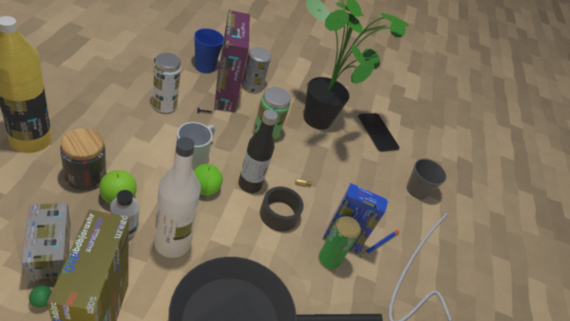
[INFO] lens-to-jar seen at (166, 82) distance (mm): 1164
[INFO] distance between the surface at (198, 51) and the jar seen at (166, 82) (mm): 214
[INFO] depth to the box seen at (93, 271) (mm): 671
[INFO] the surface at (359, 241) z distance from camera (mm): 1052
